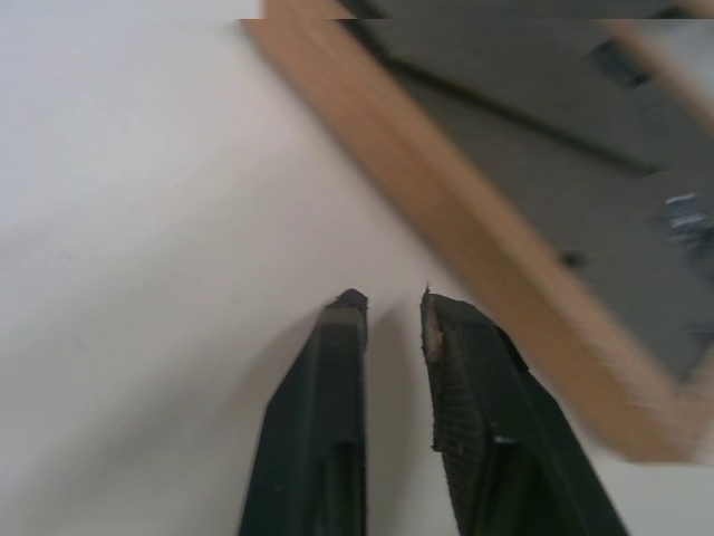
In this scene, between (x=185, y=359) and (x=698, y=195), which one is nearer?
(x=185, y=359)

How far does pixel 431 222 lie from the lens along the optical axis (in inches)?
4.64

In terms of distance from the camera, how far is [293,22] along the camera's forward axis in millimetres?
116

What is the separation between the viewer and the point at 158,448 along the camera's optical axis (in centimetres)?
8.3

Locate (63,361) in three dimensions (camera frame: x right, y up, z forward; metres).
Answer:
(-0.059, -0.018, 0.087)

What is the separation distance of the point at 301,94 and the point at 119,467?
0.337 ft

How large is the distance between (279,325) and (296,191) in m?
0.038

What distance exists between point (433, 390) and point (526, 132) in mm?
82

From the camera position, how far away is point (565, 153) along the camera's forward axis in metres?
0.127

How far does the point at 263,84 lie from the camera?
0.127 meters

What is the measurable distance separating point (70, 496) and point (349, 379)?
55 millimetres

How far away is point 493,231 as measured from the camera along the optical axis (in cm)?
10.2

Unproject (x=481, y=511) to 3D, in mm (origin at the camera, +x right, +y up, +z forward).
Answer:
(19, -36, 65)

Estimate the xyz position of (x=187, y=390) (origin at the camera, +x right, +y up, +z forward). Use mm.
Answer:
(-34, -25, 89)

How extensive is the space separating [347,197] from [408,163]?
1.9cm

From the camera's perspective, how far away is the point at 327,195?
0.118 metres

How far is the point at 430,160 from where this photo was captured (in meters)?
0.105

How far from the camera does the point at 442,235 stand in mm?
118

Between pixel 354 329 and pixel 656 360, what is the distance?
0.071 m

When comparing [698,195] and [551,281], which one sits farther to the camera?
[698,195]
